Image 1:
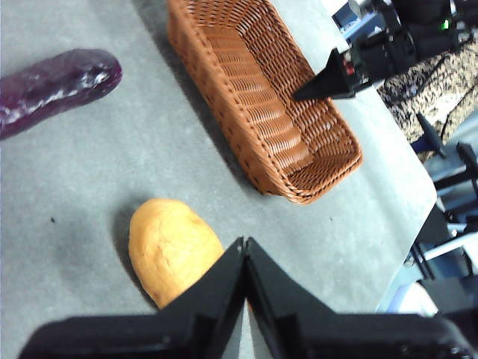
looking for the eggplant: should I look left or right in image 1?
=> left
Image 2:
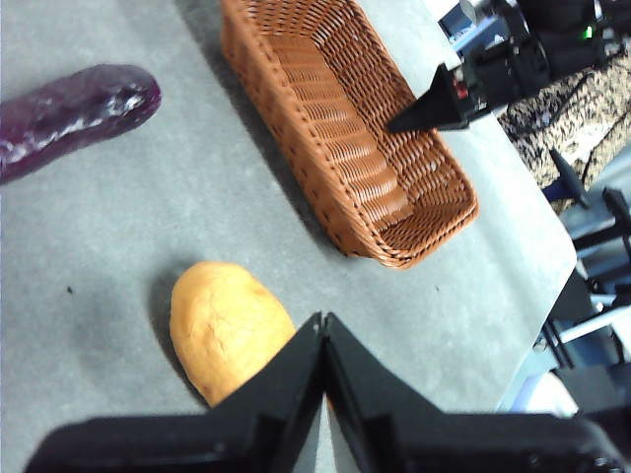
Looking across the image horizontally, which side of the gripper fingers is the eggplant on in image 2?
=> left
